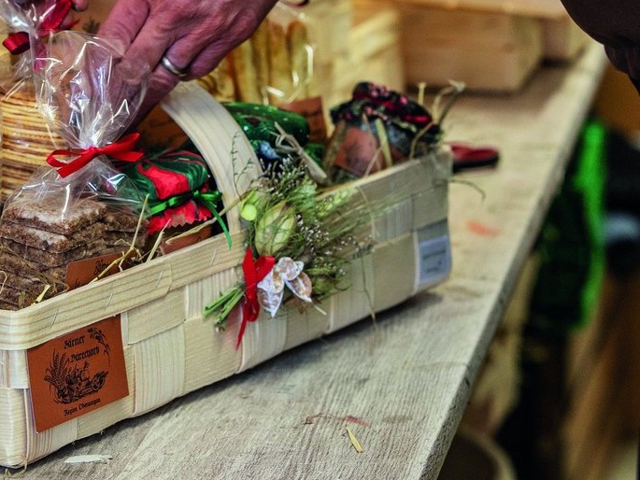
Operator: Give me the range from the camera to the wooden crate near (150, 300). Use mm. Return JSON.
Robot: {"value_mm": 1117}
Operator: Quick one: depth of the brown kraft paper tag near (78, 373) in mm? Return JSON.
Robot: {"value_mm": 1085}
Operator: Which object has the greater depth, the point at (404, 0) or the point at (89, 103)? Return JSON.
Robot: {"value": "point at (404, 0)"}
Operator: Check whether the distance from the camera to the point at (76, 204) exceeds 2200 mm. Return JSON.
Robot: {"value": false}
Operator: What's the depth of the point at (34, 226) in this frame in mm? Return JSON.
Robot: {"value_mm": 1094}
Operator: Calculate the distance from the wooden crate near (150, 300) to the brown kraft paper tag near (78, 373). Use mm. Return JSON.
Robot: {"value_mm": 67}
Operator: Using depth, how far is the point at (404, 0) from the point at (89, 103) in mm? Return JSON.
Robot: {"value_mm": 810}
